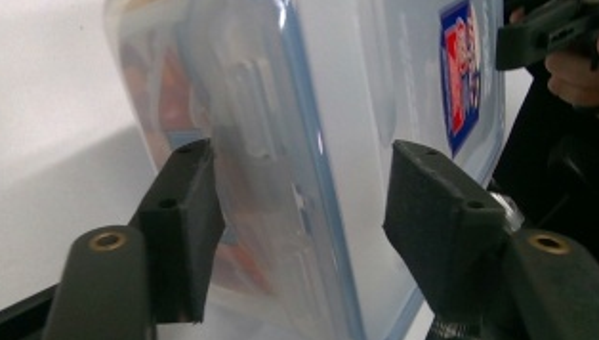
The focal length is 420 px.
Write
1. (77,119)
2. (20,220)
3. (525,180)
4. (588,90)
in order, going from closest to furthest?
(20,220)
(77,119)
(588,90)
(525,180)

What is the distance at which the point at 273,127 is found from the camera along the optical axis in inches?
3.99

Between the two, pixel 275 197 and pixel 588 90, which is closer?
pixel 275 197

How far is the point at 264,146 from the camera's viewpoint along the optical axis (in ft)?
0.345

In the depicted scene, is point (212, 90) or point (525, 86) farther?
point (525, 86)

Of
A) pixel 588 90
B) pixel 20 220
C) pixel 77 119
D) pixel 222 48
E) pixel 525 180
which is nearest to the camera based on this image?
pixel 222 48

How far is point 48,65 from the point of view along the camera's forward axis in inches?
6.18

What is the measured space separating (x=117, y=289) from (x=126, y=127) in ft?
0.385

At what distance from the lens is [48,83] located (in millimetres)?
153

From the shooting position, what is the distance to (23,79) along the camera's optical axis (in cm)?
14.8

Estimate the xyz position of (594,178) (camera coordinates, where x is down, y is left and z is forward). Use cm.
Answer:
(0.8, -27.2, 39.7)

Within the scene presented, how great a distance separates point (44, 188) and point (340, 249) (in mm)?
101

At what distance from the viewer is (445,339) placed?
29.9 cm

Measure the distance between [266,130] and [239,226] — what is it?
0.038 meters

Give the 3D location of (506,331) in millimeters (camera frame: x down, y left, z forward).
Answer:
(28, -35, 71)

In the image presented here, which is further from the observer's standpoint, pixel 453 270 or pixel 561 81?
pixel 561 81

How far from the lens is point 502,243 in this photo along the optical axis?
0.076 metres

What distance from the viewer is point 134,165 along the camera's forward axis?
15.9cm

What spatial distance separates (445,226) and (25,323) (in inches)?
3.00

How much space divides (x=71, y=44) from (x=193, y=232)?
0.130 m

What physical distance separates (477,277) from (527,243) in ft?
0.042

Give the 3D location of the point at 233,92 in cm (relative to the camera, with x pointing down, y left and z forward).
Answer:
(-1.9, 1.7, 10.4)

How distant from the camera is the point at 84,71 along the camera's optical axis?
166mm
